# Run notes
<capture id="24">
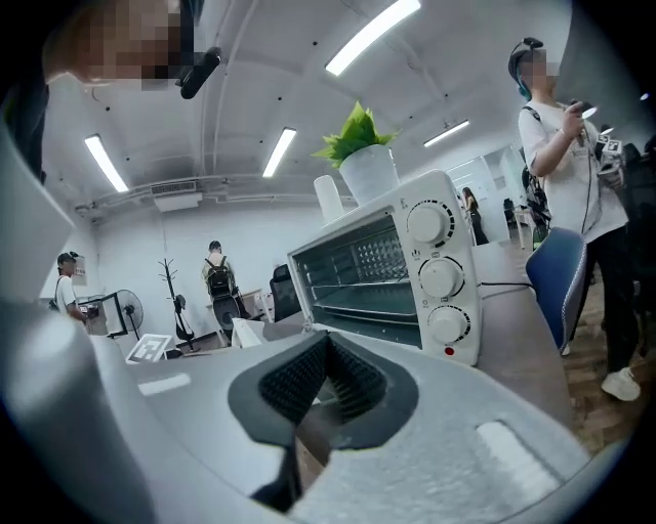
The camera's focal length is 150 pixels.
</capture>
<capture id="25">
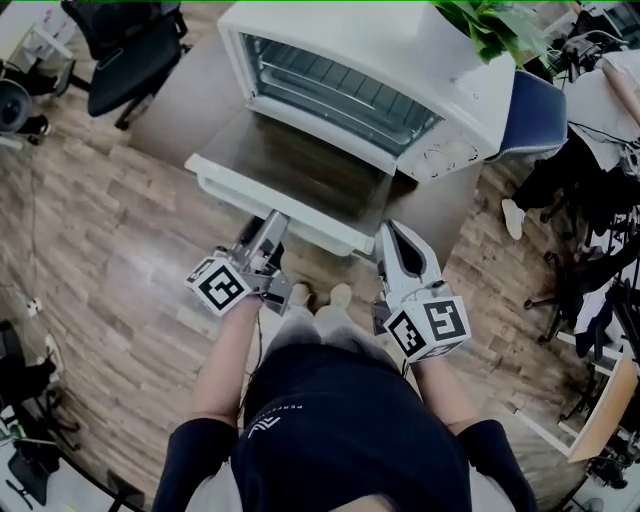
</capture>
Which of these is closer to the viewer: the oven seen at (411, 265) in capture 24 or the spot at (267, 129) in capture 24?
The oven seen at (411, 265) in capture 24
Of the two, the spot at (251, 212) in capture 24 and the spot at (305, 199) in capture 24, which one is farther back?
The spot at (305, 199) in capture 24
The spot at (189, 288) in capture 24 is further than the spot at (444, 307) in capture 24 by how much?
7.9 ft
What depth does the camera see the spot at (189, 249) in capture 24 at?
8.7 ft
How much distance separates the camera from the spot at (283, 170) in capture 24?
12.3 ft
